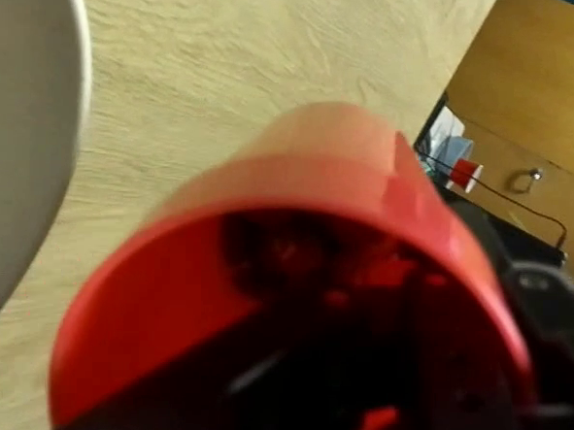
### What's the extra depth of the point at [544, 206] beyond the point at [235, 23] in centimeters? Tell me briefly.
The point at [544, 206] is farther by 255.6 cm.

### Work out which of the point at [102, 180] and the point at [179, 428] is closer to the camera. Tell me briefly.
Should be the point at [179, 428].

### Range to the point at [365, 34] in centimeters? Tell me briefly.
Somewhere near 50.9 cm.

